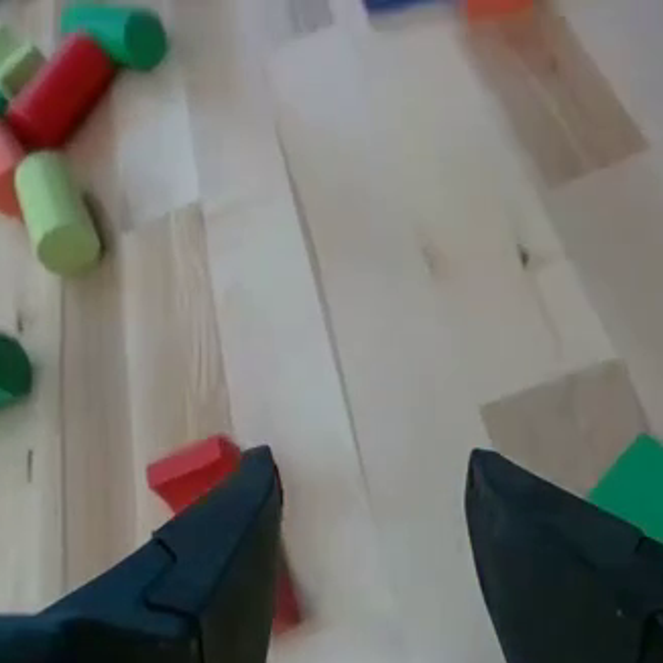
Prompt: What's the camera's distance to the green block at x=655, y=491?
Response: 17.5 cm

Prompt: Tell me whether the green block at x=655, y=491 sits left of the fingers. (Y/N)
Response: N

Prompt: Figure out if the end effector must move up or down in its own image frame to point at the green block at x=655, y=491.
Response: down

